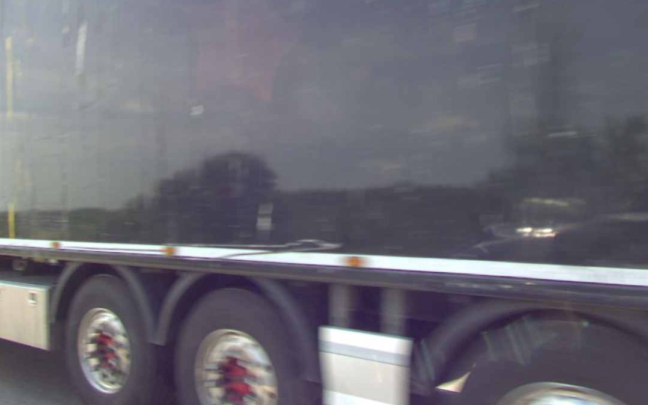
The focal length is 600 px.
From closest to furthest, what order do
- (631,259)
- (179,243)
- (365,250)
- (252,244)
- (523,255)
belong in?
(631,259) → (523,255) → (365,250) → (252,244) → (179,243)

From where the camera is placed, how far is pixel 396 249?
261 cm

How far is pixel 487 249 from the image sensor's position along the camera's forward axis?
8.01 ft

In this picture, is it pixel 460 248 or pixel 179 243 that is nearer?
pixel 460 248

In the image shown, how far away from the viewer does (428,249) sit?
8.30 ft

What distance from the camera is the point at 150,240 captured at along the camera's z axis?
3.60 meters

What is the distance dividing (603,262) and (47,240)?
147 inches

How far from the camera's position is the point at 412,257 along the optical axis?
258 centimetres

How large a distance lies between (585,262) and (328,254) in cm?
113

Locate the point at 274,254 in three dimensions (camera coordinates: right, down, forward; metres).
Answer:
(-0.26, 0.26, 3.07)

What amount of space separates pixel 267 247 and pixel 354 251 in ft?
1.73

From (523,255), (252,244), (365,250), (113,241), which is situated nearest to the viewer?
(523,255)

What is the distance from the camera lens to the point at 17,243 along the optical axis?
4.69 meters

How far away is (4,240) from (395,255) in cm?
368

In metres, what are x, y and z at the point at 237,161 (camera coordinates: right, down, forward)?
(-0.47, -0.22, 3.21)

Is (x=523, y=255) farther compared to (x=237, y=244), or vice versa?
(x=237, y=244)

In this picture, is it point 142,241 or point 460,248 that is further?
point 142,241

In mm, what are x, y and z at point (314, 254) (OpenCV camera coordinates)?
(-46, 243, 2893)

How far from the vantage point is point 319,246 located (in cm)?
287

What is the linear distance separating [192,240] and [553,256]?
197cm

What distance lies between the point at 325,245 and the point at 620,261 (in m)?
1.23

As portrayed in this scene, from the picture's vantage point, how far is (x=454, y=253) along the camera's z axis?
2.45 m

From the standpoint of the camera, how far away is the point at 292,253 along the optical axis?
297cm
